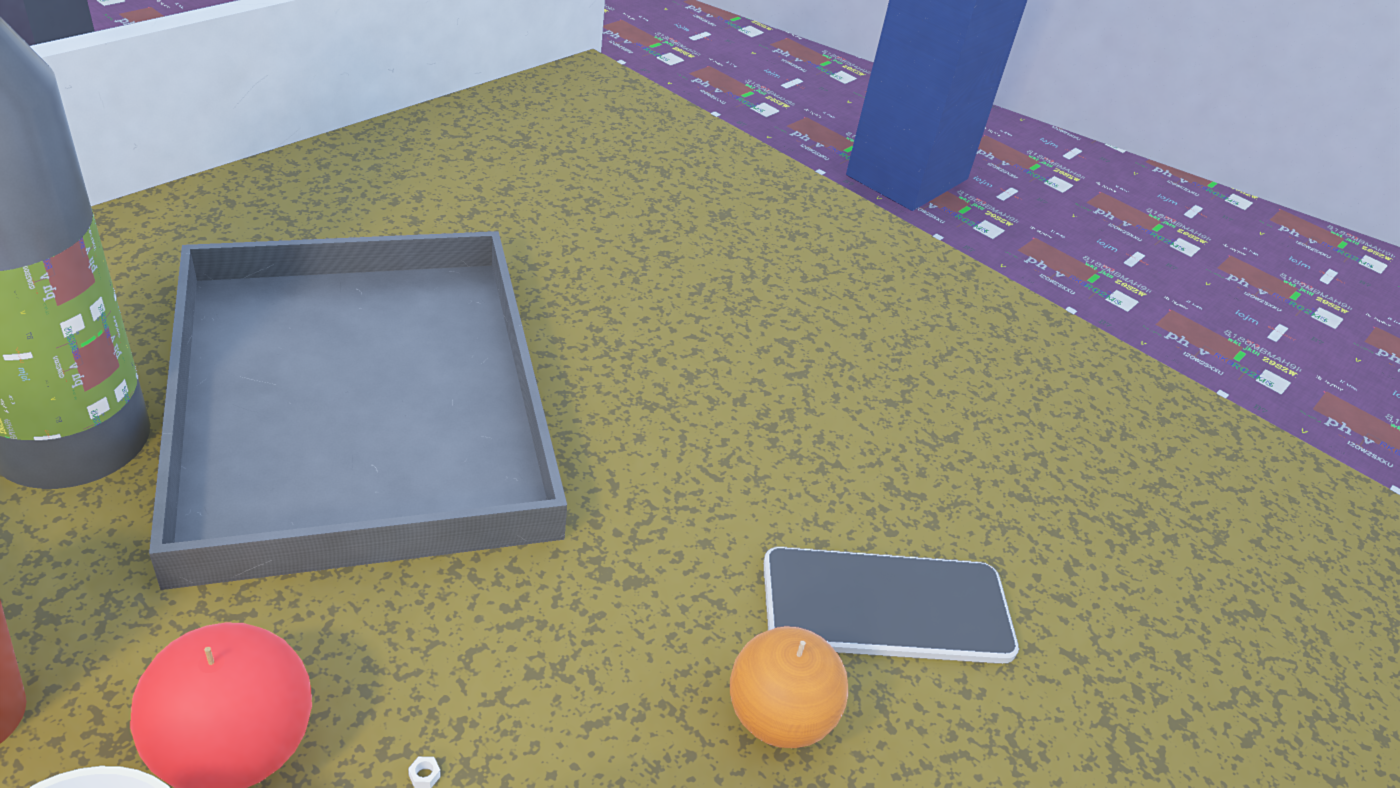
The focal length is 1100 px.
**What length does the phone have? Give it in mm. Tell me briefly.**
around 147 mm

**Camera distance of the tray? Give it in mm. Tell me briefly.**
That's 718 mm.

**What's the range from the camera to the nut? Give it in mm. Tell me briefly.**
It's 541 mm away.

